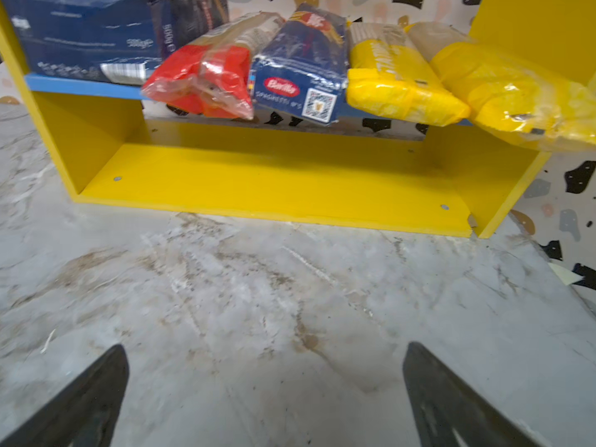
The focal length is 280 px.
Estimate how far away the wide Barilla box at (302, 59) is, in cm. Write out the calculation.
True size ≈ 6.2 cm
Opposite edges: (263, 49), (346, 72)
Apparent size = sqrt((346 - 263)^2 + (72 - 49)^2) = 86 px
Distance = focal length * true size / apparent size = 280 * 6.2 / 86 = 20.2 cm
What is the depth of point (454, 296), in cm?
27.4
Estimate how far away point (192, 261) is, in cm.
29.1
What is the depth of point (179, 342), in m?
0.23
